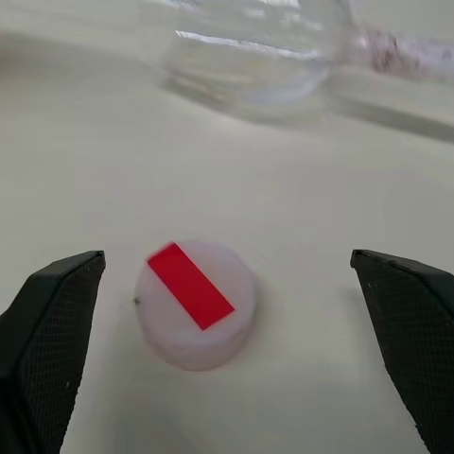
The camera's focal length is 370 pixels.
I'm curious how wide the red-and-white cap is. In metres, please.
0.034

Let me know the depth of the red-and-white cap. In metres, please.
0.108

